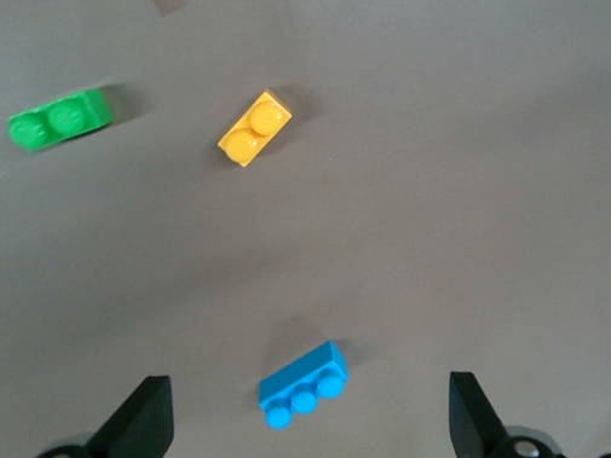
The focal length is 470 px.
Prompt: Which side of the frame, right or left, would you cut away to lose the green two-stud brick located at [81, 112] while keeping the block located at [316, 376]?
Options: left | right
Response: left

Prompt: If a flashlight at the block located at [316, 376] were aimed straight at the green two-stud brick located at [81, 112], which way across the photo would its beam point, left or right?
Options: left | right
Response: left

